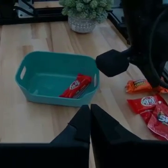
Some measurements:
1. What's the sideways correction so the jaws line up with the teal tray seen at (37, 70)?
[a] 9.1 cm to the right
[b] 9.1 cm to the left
[b] 9.1 cm to the left
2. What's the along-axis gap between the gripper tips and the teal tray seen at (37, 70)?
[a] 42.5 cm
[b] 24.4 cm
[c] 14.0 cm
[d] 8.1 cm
[b] 24.4 cm
